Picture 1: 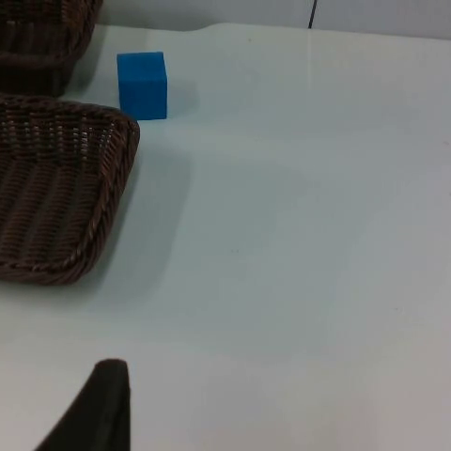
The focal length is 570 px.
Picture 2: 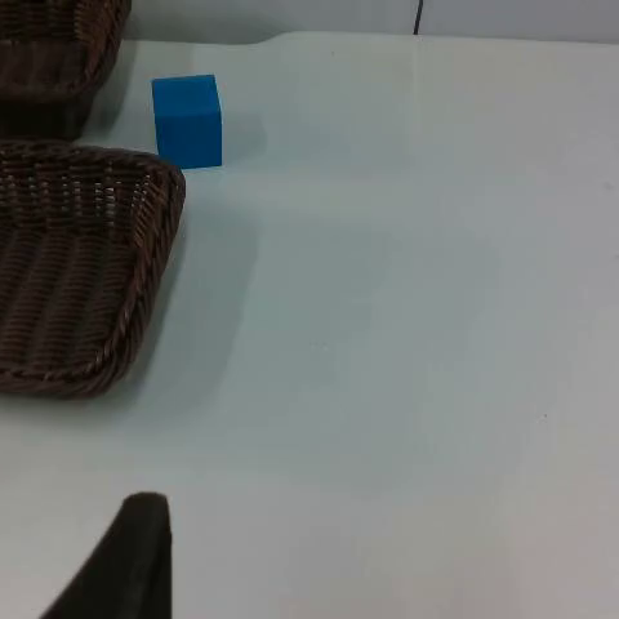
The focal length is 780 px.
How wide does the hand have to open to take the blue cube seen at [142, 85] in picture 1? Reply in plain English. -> The blue cube seen at [142, 85] in picture 1: about 50 millimetres.
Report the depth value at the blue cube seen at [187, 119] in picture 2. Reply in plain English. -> Approximately 571 millimetres.
